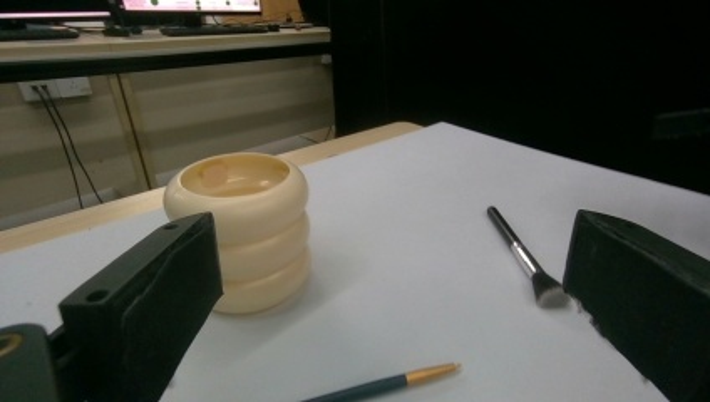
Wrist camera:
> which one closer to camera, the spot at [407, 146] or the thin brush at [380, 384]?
The thin brush at [380, 384].
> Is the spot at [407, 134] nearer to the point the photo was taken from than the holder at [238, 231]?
No
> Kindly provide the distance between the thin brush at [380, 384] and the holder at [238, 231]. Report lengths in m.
Around 0.13 m, point to point.
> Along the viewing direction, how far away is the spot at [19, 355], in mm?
It's about 50 mm away.
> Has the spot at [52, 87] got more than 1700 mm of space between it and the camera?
No
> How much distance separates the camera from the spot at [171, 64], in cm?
About 100 cm from the camera.
